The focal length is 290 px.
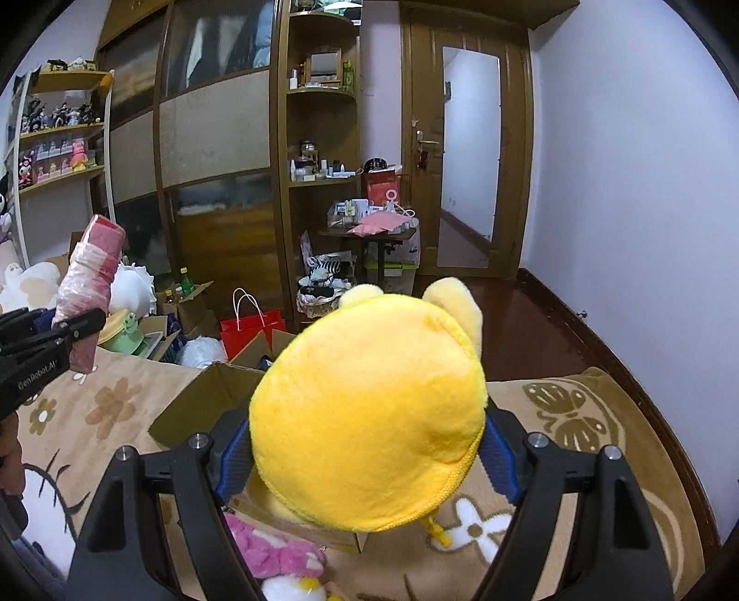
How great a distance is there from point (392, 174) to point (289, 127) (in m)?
0.677

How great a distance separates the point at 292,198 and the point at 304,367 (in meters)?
1.258

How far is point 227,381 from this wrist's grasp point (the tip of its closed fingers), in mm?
296

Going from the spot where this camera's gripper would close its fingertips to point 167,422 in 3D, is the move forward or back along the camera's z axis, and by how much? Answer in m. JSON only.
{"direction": "forward", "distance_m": 0.123}

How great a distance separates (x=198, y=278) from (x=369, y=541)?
1597 mm

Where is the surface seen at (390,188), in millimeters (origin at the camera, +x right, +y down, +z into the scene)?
(125, -686, 1546)

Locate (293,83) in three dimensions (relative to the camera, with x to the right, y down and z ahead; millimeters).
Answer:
(-325, -975, 932)

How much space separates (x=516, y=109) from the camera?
1.390 metres

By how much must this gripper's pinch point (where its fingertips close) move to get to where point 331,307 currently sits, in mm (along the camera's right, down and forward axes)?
(-164, -37, 1136)

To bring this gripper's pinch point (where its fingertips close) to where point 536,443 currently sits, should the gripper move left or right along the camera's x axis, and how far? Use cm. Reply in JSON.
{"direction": "right", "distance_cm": 4.8}

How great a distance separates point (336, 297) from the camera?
1.271 meters

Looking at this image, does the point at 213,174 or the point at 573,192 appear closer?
the point at 213,174

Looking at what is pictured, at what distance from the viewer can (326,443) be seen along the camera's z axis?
76 mm

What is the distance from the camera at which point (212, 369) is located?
0.331 m

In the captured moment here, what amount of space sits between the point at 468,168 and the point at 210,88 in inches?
63.43

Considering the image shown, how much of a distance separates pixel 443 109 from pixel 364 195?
0.800m

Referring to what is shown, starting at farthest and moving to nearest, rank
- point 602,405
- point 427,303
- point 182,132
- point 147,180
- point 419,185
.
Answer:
point 419,185
point 147,180
point 182,132
point 602,405
point 427,303

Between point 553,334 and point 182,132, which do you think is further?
point 553,334

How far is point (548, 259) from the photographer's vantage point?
160.8cm

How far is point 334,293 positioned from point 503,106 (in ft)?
5.443

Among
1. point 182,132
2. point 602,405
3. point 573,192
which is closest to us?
point 602,405

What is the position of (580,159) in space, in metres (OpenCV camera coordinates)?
(1.194, -0.829, 1.106)

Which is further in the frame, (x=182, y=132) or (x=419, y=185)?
(x=419, y=185)

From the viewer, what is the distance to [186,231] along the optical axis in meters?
1.298

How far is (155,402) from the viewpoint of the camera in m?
0.387

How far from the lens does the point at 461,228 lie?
1.863 meters

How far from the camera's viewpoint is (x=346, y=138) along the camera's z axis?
4.150 ft
